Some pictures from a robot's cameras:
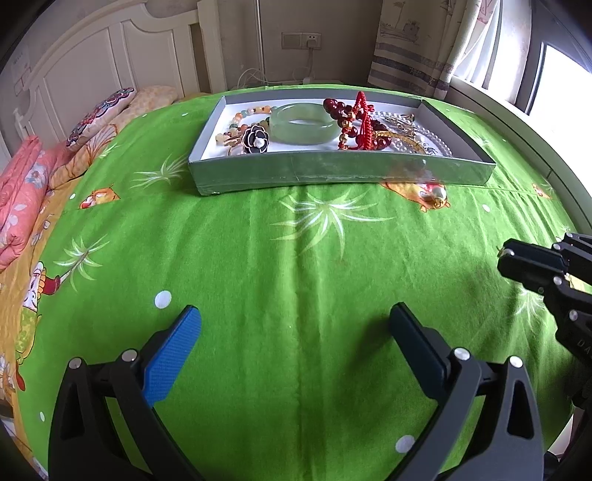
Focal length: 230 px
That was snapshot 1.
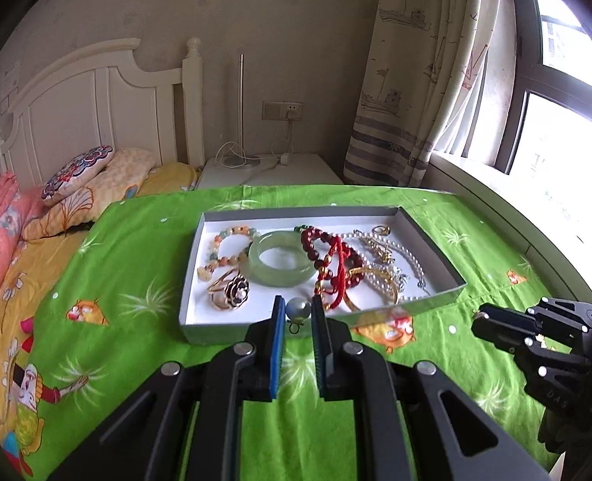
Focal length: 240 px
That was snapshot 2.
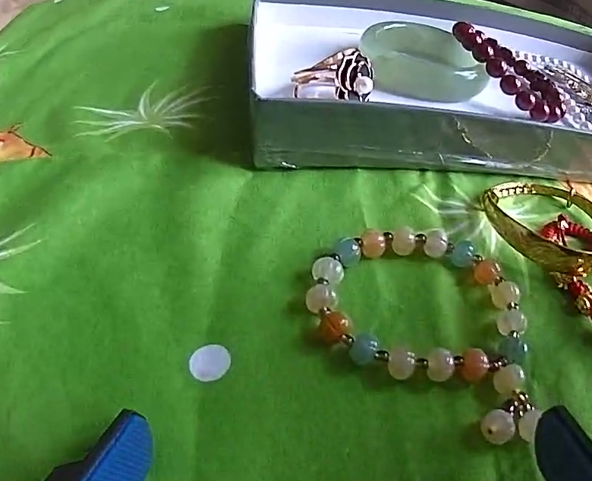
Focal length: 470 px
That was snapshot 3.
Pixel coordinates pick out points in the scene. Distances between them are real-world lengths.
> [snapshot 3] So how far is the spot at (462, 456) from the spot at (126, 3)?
0.390 m.
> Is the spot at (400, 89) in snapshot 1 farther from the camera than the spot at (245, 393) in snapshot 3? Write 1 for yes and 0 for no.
1
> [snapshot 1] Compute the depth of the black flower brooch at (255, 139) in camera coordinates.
0.175 m.
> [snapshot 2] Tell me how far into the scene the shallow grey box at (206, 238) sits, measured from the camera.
0.279 m.
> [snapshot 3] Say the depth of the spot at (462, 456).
0.113 m.
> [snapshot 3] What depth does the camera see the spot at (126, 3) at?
0.337 m.
